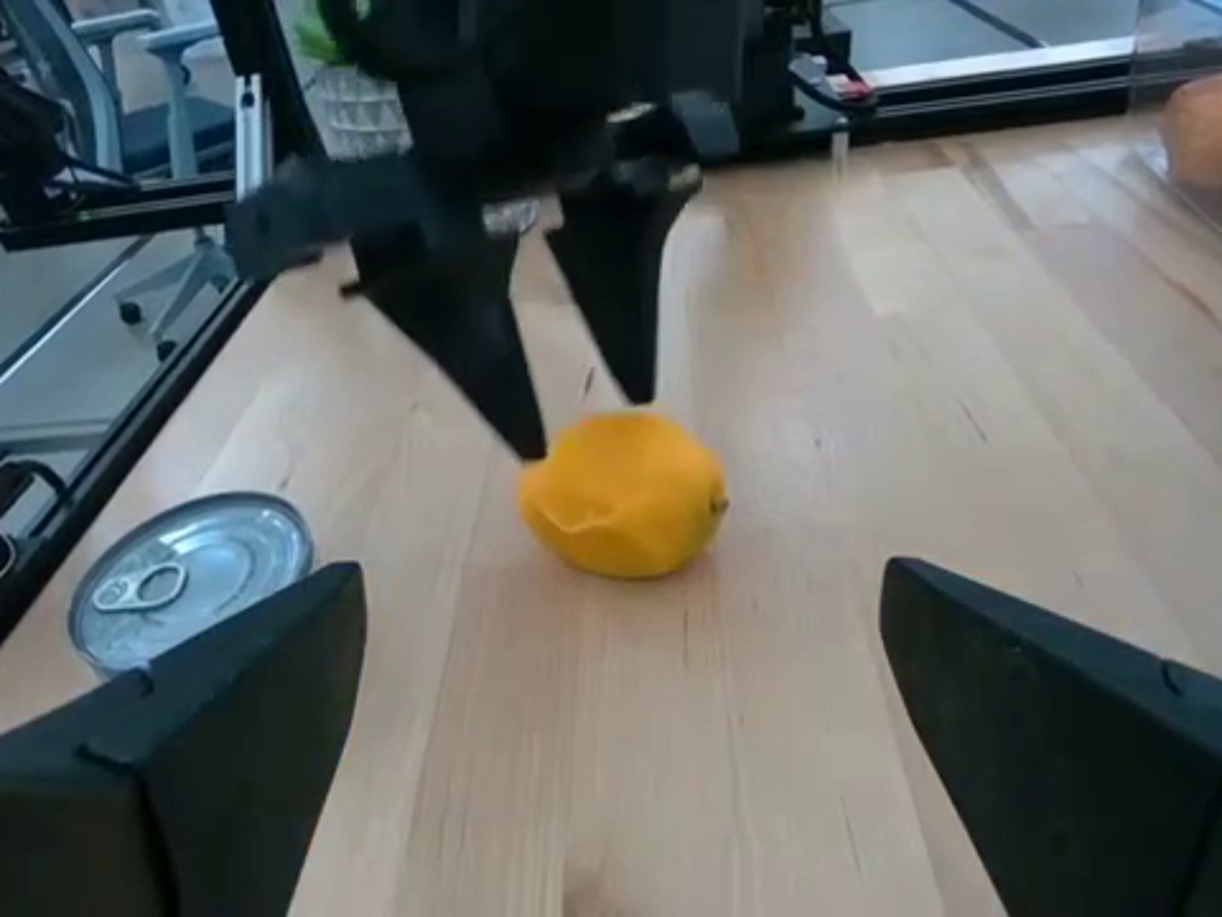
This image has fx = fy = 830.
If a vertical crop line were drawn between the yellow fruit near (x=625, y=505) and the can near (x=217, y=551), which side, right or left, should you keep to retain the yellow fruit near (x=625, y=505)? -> right
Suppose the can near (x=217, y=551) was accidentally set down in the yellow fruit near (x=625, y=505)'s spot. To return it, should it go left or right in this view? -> left
